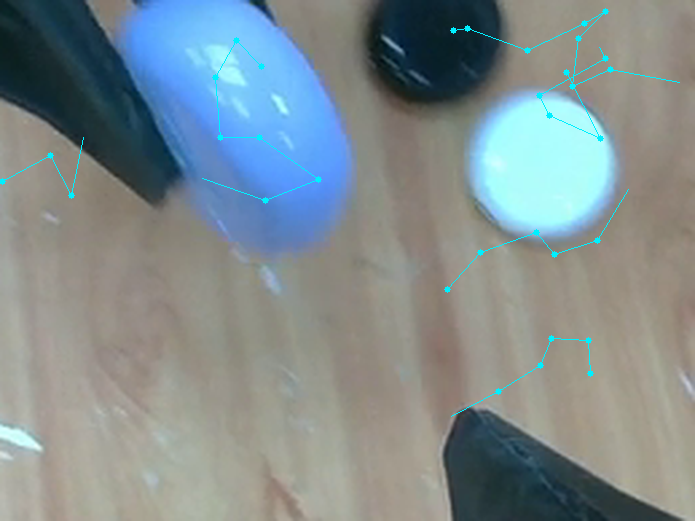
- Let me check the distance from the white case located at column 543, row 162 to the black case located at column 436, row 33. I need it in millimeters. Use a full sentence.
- Taking depth into account, the white case located at column 543, row 162 and the black case located at column 436, row 33 are 57 mm apart.
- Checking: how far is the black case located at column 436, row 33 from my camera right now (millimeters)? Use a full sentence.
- Judging by eye, the black case located at column 436, row 33 is 353 mm from the camera.
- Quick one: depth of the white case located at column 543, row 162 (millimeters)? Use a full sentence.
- Measured from the camera, the white case located at column 543, row 162 is 350 mm away.
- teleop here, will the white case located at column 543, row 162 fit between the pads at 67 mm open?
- Yes.
